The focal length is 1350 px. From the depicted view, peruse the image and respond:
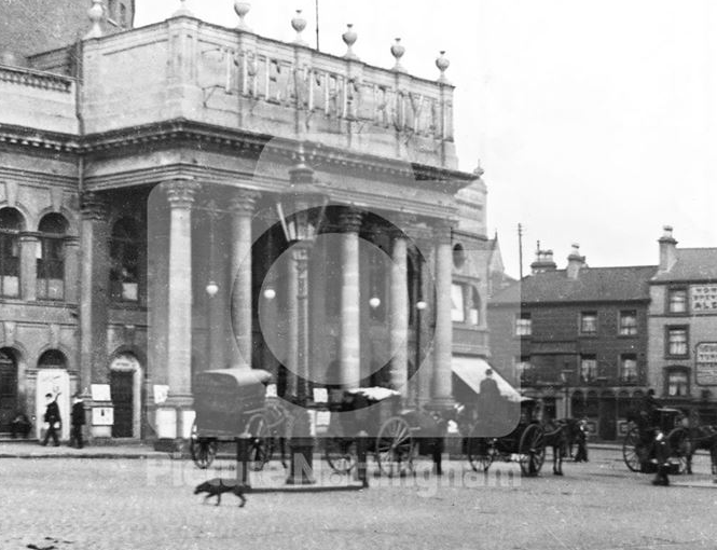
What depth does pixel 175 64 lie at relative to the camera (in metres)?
41.5

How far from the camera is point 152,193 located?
139ft

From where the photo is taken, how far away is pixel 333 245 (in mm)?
48014

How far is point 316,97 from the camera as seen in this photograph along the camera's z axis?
152ft

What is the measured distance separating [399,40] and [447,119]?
11.5ft

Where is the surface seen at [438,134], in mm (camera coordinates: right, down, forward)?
(3020, -5328, 51370)

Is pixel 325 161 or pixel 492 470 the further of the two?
pixel 325 161

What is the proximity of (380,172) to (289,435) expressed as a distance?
24.0 m

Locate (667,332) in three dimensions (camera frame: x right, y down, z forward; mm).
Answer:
(17012, 3177, 74444)

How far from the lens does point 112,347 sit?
140 ft

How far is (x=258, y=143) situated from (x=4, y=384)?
10913 millimetres

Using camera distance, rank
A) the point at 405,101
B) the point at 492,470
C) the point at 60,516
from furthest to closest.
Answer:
the point at 405,101
the point at 492,470
the point at 60,516

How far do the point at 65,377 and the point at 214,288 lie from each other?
18.1ft

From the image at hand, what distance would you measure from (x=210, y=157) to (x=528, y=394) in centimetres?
3347

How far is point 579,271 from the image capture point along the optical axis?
260ft

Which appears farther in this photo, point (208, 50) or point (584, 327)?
point (584, 327)

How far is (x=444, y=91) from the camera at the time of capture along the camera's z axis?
2039 inches

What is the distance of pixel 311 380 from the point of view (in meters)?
48.2

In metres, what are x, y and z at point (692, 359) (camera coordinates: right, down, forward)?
(18.16, 4.60, 73.55)

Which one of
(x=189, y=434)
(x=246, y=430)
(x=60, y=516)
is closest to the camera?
(x=60, y=516)

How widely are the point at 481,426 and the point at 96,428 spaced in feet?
50.1

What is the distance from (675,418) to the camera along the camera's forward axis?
1275 inches

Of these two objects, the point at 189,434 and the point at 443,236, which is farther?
the point at 443,236
